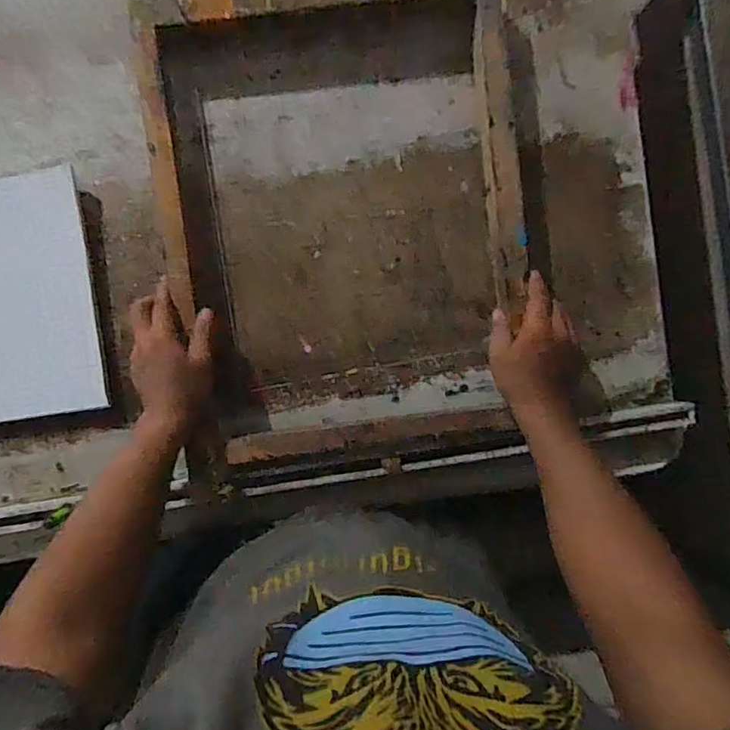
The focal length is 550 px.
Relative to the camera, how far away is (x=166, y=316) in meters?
0.583

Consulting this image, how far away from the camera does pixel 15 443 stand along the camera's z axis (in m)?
0.636

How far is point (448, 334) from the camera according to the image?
671mm

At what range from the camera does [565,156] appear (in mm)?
667

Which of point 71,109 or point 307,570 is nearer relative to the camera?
point 307,570

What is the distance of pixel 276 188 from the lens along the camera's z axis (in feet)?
2.162

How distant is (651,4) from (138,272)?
2.985 ft

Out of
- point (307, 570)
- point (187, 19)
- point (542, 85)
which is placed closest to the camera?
point (307, 570)

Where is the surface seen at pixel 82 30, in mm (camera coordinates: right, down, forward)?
(-316, -371, 627)

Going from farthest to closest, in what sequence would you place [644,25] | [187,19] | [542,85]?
[644,25] → [542,85] → [187,19]

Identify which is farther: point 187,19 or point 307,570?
point 187,19

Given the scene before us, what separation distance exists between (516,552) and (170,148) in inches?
22.68

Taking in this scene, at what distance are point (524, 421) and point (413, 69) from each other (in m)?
0.420

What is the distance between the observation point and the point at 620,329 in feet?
2.234

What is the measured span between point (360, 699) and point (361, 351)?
0.430 metres

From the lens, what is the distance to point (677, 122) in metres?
0.935

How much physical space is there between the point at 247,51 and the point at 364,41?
0.130 meters

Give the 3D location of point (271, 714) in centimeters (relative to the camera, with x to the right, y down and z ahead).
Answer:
(-5.0, 18.6, 28.2)

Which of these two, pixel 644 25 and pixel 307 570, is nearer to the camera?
pixel 307 570

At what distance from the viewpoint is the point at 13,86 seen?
0.628 meters

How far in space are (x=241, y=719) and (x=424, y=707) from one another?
94 millimetres

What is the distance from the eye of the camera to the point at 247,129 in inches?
25.61

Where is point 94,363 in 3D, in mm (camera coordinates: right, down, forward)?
(-313, 0, 627)
